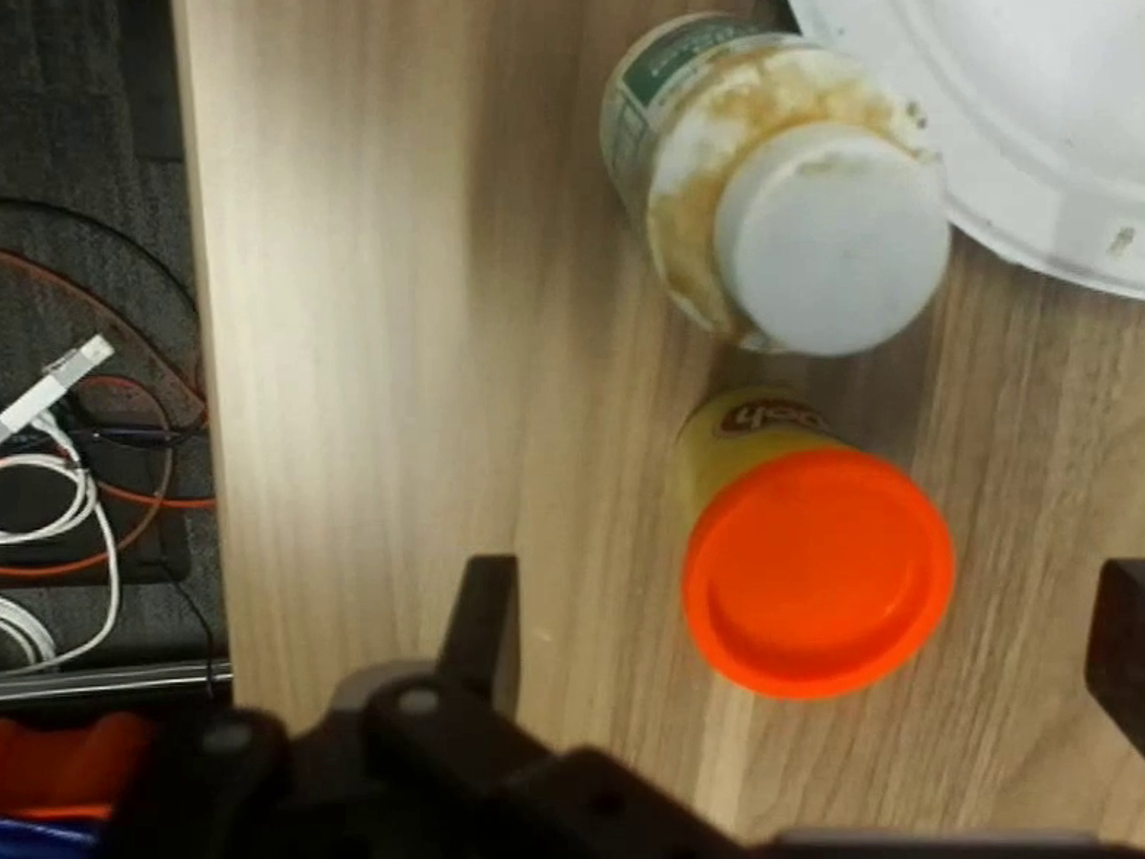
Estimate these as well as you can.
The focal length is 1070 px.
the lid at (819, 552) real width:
5.0 centimeters
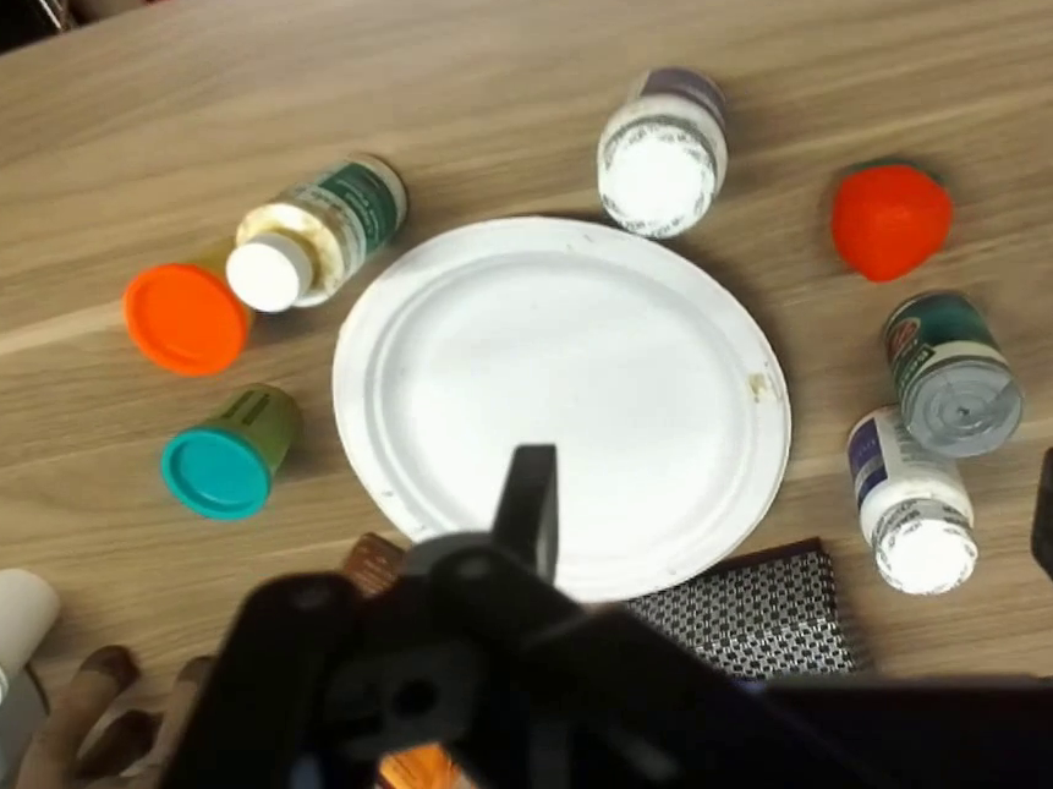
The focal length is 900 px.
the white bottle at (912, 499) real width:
4.5 centimeters
